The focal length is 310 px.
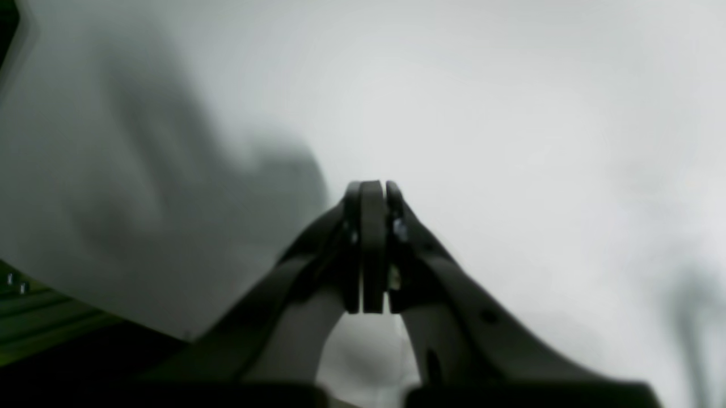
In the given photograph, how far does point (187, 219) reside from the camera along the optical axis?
209 mm

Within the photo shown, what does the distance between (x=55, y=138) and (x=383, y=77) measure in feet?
0.929

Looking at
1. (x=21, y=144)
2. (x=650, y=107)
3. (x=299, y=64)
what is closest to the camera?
(x=650, y=107)

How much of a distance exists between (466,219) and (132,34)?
27.2 centimetres

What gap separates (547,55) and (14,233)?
43.2cm

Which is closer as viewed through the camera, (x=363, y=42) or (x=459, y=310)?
(x=459, y=310)

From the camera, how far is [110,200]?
0.761 feet

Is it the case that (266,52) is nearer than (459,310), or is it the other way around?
(459,310)

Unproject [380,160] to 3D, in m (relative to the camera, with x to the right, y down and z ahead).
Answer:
(0.006, -0.026, 0.169)

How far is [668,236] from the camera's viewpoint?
5.16 inches

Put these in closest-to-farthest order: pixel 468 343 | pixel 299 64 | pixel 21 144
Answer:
pixel 468 343
pixel 299 64
pixel 21 144

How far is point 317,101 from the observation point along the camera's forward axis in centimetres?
18.1

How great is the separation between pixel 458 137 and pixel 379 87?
0.169 feet

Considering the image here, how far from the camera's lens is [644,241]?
13.4 cm

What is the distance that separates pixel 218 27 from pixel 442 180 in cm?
17.9

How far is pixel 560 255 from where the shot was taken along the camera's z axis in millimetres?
143

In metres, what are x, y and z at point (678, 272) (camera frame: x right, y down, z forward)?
(0.133, 0.028, 0.130)

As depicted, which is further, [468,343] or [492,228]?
[492,228]

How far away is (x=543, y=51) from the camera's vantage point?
146 millimetres

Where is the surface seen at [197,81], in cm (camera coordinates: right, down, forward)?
(-11.6, -8.5, 20.7)

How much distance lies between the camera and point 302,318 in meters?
0.071

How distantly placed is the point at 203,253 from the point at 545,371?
208 mm

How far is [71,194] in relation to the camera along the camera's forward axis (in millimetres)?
246
